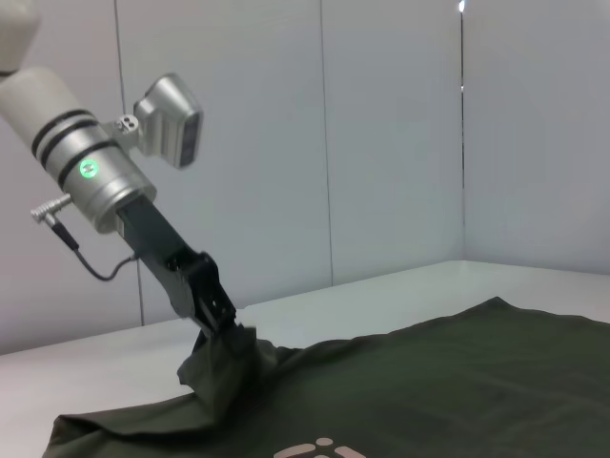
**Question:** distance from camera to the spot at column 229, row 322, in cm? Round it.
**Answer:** approximately 53 cm

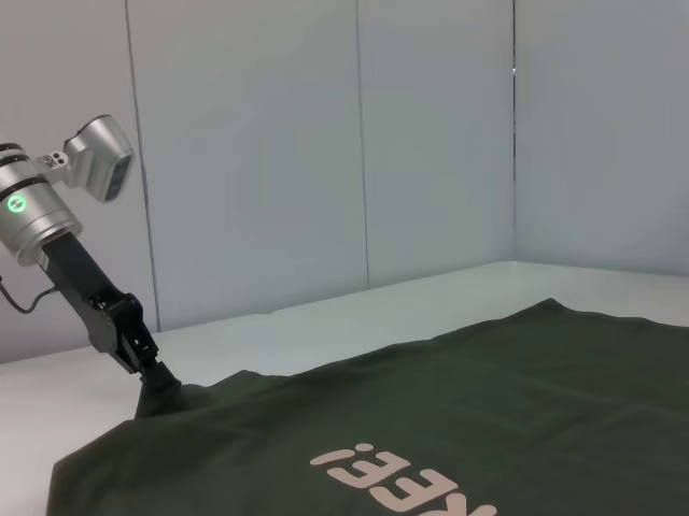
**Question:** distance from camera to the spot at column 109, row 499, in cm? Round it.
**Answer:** approximately 42 cm

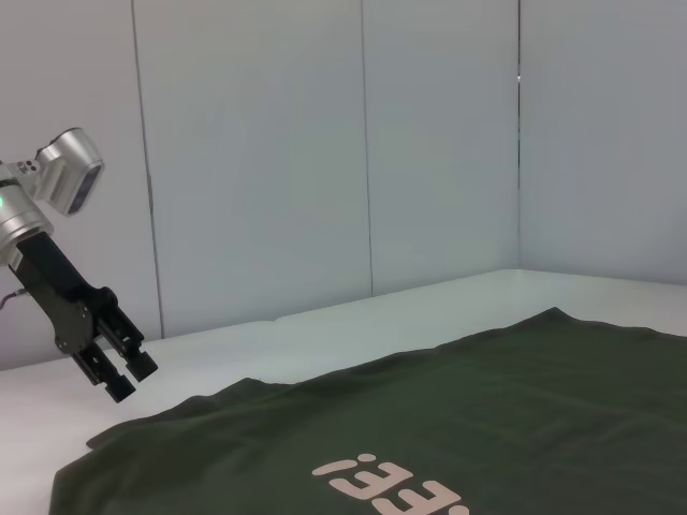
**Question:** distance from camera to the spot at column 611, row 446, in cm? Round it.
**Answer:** approximately 48 cm

